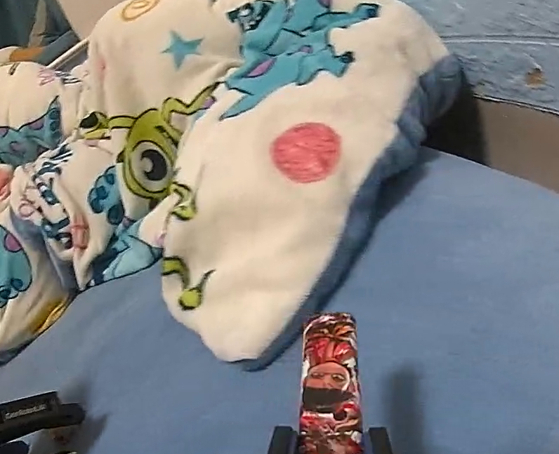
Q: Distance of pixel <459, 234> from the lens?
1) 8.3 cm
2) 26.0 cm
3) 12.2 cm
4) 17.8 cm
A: 2
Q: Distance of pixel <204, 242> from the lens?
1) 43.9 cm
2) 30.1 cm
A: 2
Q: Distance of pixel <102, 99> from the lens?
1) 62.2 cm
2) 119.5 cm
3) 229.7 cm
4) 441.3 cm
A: 1
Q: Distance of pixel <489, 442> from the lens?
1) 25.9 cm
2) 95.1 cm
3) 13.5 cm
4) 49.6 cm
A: 3
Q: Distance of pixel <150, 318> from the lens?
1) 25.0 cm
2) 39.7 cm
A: 2
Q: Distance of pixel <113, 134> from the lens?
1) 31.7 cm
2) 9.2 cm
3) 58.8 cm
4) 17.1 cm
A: 3
